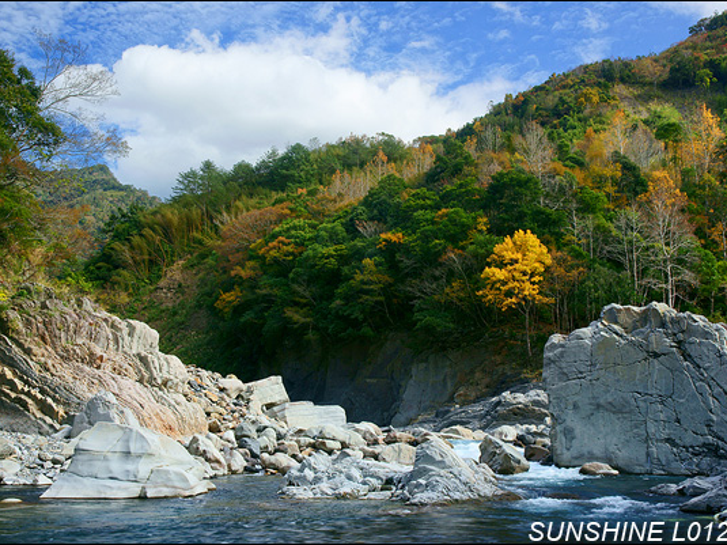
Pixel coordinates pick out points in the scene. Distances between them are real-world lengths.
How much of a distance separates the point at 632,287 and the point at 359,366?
50.6 feet

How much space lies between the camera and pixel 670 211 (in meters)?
27.2

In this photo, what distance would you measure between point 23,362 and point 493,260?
20.0 metres

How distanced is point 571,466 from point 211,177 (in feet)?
185

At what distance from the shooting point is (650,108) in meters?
57.4

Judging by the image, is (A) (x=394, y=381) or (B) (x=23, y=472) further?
(A) (x=394, y=381)

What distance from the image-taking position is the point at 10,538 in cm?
692

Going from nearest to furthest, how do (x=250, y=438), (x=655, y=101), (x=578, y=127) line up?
1. (x=250, y=438)
2. (x=578, y=127)
3. (x=655, y=101)

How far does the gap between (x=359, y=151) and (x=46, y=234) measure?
49.0 metres

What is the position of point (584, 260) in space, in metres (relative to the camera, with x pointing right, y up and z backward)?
(9.86, 0.55, -27.73)

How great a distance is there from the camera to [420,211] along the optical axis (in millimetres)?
33462

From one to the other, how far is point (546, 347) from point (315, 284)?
23.8 metres

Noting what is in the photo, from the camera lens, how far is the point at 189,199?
6196cm

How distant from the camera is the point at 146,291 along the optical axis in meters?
53.6

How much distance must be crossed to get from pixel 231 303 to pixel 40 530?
3445 cm

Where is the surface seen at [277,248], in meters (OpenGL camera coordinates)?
(-5.44, 1.56, -39.46)

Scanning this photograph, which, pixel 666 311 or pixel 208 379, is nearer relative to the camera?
pixel 666 311

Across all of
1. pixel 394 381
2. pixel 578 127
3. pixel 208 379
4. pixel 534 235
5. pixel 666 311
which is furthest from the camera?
pixel 578 127

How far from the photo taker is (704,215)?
95.0 feet

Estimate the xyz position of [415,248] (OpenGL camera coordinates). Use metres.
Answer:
(2.62, 1.24, -31.55)

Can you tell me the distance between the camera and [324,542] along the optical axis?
7.10m

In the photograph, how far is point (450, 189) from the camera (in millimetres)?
34569
